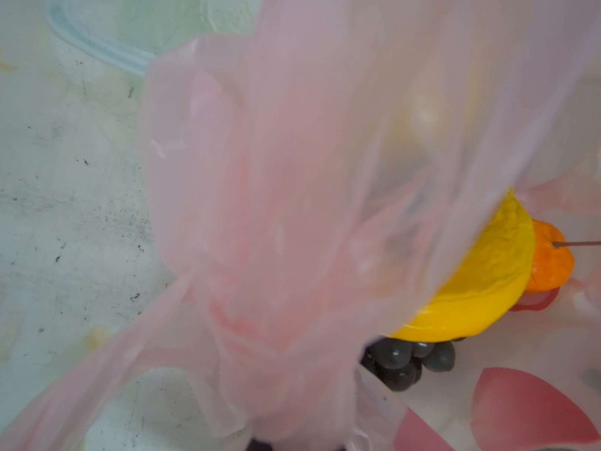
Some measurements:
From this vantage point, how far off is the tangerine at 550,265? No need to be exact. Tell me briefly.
From the viewpoint of this photo, the tangerine at 550,265 is 0.17 metres away.
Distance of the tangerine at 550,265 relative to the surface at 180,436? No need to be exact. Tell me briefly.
The Euclidean distance from the surface at 180,436 to the tangerine at 550,265 measures 0.25 metres.
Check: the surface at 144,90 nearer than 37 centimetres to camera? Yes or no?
Yes.
